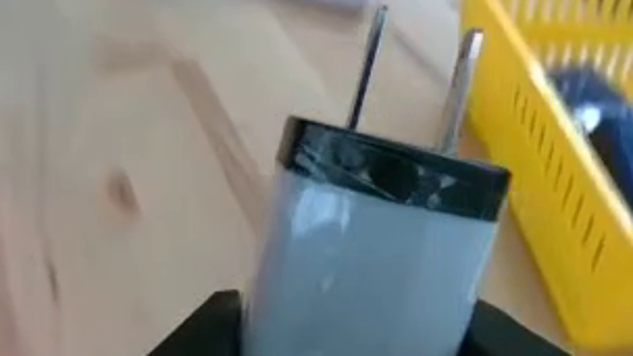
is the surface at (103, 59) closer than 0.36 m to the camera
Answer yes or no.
Yes.
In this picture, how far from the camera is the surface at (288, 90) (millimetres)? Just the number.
276
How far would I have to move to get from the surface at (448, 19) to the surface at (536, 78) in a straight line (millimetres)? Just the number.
139
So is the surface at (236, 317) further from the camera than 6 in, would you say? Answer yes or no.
No.
